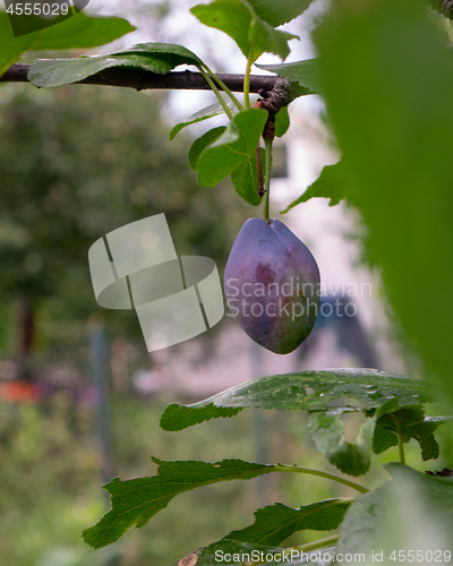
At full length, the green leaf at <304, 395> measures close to 79 mm.
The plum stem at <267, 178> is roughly 2 mm across.
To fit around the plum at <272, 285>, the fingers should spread 31 mm.
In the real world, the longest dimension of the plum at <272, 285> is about 44 mm.
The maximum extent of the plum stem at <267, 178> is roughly 27 mm.
